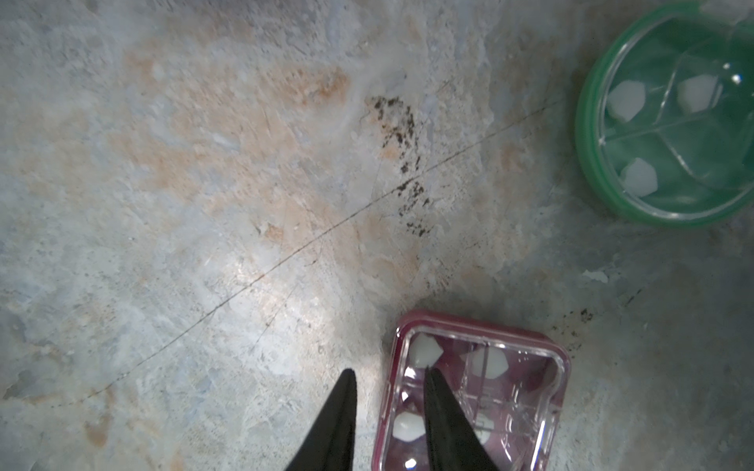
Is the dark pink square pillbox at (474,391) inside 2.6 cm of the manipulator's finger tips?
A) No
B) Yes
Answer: A
